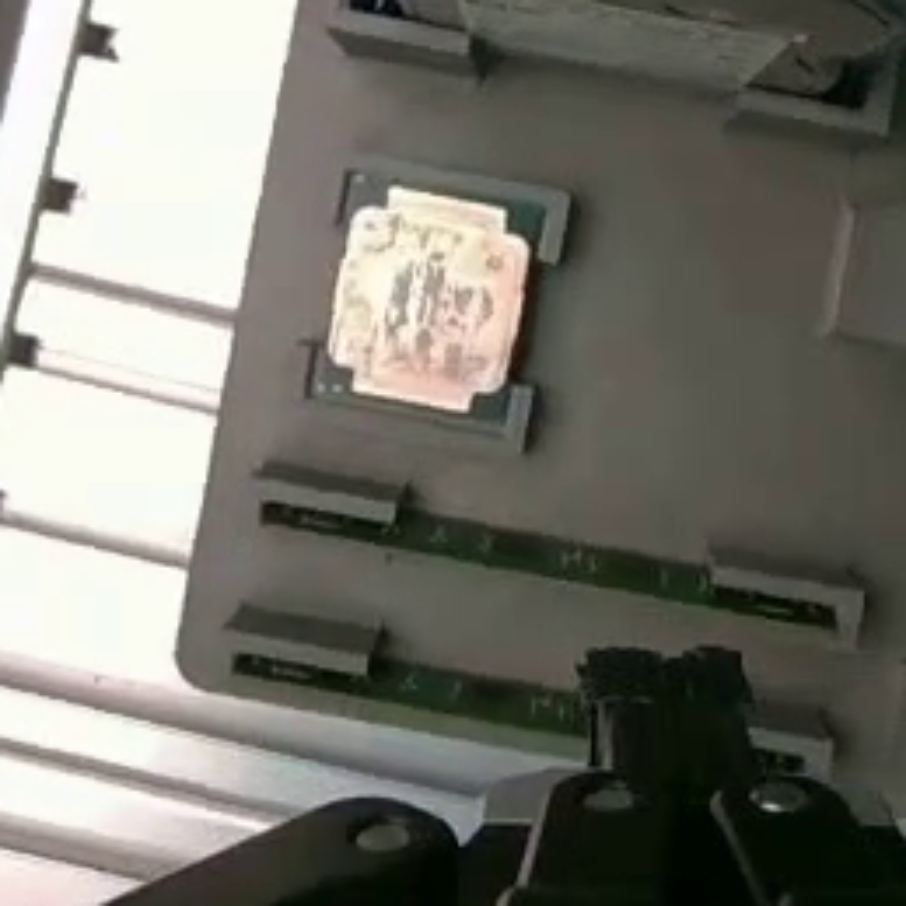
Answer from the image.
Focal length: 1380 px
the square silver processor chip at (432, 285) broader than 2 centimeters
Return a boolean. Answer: True
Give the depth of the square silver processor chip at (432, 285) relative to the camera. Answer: 12.7 inches
